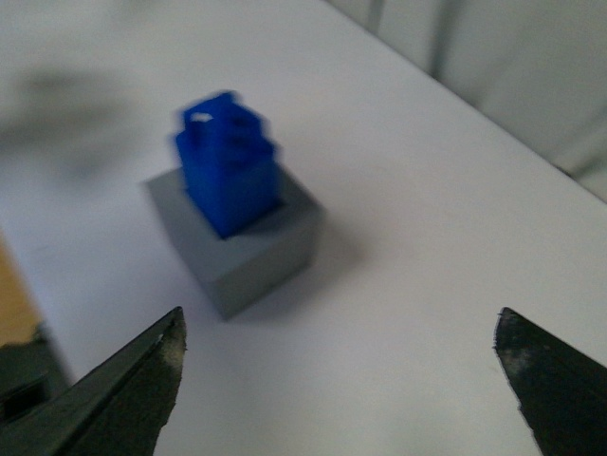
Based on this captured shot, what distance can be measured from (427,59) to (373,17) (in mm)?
105

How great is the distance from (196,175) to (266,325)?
139mm

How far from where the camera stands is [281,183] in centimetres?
27.3

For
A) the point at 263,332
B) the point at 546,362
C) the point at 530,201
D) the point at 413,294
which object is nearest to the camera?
the point at 546,362

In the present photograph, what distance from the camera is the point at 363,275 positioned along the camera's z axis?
0.34 meters

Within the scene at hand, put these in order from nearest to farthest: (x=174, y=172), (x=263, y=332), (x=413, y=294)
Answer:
(x=174, y=172) < (x=263, y=332) < (x=413, y=294)

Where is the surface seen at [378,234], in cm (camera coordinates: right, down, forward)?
(7.2, 0.2, 36.3)

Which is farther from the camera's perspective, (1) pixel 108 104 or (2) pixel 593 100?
(1) pixel 108 104

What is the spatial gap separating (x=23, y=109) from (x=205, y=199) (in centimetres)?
31.6

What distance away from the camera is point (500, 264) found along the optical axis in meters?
0.36

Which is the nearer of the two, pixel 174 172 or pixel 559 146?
pixel 174 172

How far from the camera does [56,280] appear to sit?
300 mm

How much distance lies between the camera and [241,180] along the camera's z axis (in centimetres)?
21.2

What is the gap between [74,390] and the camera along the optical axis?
0.222 ft

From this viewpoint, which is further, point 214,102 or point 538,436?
point 214,102

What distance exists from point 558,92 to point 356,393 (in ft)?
1.17

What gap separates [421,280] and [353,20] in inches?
17.14

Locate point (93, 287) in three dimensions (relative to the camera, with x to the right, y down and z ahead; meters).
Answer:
(-0.169, 0.044, 0.301)

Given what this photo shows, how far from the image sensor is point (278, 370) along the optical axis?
0.925 ft

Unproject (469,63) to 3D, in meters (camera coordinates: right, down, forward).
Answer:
(0.200, -0.204, 0.451)

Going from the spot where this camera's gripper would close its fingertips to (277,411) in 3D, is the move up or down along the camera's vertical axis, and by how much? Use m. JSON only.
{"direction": "down", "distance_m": 0.104}

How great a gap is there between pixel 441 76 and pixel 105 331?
48.6cm

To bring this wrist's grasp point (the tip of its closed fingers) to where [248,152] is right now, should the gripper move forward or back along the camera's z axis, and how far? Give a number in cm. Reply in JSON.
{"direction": "forward", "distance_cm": 10.7}

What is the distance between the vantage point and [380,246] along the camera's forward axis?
0.36 m

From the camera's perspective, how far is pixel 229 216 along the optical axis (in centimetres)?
22.9

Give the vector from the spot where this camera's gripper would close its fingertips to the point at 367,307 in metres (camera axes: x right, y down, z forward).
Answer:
(0.046, 0.041, 0.219)

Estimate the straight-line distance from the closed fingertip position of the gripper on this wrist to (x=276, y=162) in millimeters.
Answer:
140
